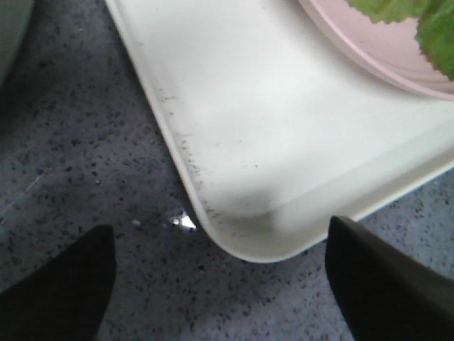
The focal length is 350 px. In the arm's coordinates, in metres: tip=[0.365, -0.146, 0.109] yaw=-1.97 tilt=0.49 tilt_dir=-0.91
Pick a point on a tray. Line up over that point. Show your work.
Tray: pixel (286, 138)
Where the gripper would land: (198, 228)
Error right in the image ≈ 0.044 m
Error up in the image ≈ 0.042 m
Image right, in the arm's axes = (cos(yaw), sin(yaw)) = (cos(-1.97), sin(-1.97)) = (-0.389, -0.921)
Image up, in the arm's axes = (-sin(yaw), cos(yaw)) = (0.921, -0.389)
Move = error right · image right + error up · image up = 0.044 · (-0.389, -0.921) + 0.042 · (0.921, -0.389) = (0.022, -0.057) m
New position = tip + move = (0.365, -0.146) + (0.022, -0.057) = (0.387, -0.203) m
Length of the move = √(0.022² + (-0.057)²) = 0.061 m
Lined up already (within 0.02 m)? 0.061 ≥ 0.02, so no
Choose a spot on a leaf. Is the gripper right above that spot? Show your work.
Leaf: pixel (435, 26)
Where the gripper would land: (198, 228)
Error right in the image ≈ 0.123 m
Error up in the image ≈ 0.102 m
Image right, in the arm's axes = (cos(yaw), sin(yaw)) = (cos(-1.97), sin(-1.97)) = (-0.389, -0.921)
Image up, in the arm's axes = (-sin(yaw), cos(yaw)) = (0.921, -0.389)
Move = error right · image right + error up · image up = 0.123 · (-0.389, -0.921) + 0.102 · (0.921, -0.389) = (0.046, -0.153) m
New position = tip + move = (0.365, -0.146) + (0.046, -0.153) = (0.411, -0.299) m
Length of the move = √(0.046² + (-0.153)²) = 0.160 m
Lined up (within 0.02 m)? 0.160 ≥ 0.02, so no
